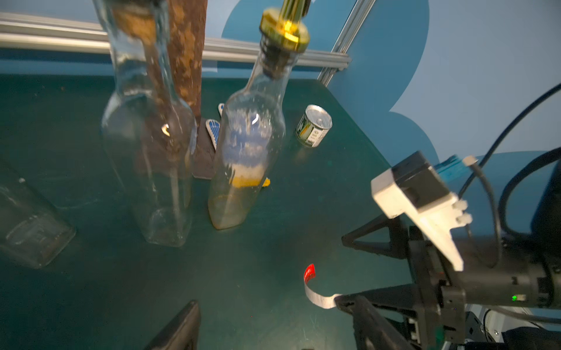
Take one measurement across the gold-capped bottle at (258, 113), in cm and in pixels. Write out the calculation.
Physical size ≈ 5.6 cm
Edges: (223, 104), (284, 120)
Size in pixels = √((284 - 223)² + (120 - 104)²) = 63 px
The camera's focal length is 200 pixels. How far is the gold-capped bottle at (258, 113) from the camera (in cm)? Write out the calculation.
Depth = focal length · physical size / size in pixels = 200 · 5.6 / 63 = 17.8 cm
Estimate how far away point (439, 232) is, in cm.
15.1
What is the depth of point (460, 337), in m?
0.153
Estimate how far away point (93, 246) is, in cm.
24.2
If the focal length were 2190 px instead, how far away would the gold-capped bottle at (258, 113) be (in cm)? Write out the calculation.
Depth = focal length · physical size / size in pixels = 2190 · 5.6 / 63 = 194.7 cm
